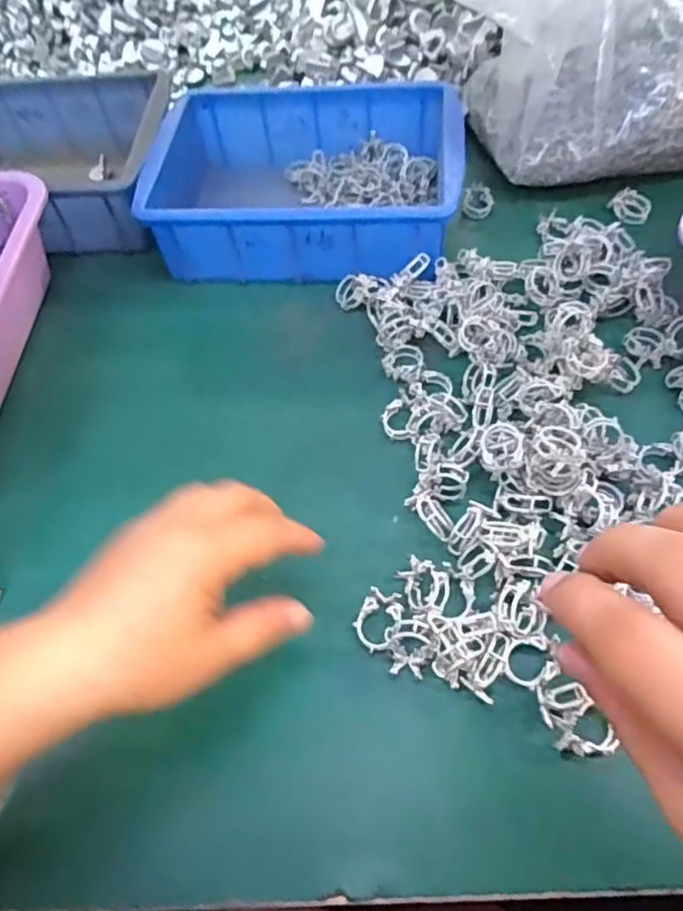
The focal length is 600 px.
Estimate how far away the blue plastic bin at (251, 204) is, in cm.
50.1
